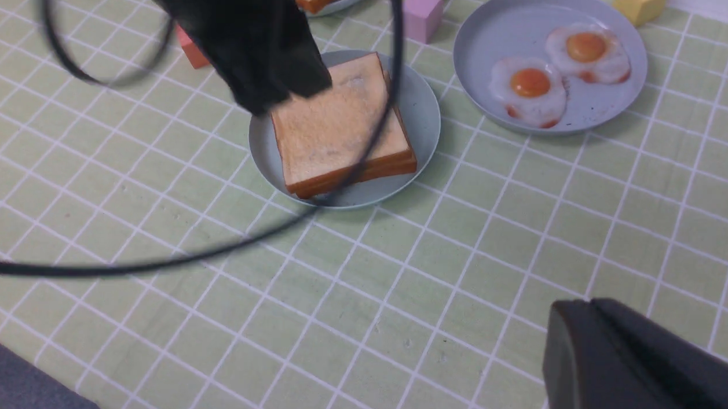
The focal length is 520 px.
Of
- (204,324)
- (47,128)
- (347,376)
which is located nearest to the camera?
(347,376)

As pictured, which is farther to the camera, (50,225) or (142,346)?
(50,225)

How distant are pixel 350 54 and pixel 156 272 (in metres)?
0.29

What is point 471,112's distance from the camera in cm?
52.4

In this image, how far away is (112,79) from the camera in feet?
1.95

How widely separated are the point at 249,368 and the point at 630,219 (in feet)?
1.14

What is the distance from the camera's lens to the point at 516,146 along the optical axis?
1.643 feet

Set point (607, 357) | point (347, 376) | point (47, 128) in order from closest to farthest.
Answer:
point (607, 357)
point (347, 376)
point (47, 128)

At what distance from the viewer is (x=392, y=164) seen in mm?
471

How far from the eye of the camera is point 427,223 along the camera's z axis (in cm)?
47.2

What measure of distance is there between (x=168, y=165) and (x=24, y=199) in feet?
0.48

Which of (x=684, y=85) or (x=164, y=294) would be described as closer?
(x=164, y=294)

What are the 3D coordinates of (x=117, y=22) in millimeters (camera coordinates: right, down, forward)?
(-293, -217, 637)

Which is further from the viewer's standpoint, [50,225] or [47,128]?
[47,128]

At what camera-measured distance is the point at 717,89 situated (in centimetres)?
50.6

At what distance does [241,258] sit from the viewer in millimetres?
475

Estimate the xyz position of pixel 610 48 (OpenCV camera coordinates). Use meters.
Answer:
(0.250, -0.159, 0.533)

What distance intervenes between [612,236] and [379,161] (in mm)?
211

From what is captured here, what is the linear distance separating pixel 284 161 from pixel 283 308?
0.424 feet

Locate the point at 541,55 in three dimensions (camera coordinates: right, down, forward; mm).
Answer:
(184, -154, 545)

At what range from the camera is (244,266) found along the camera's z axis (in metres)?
0.47

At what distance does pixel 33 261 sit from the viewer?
0.50 metres

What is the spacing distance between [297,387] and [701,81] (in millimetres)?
477
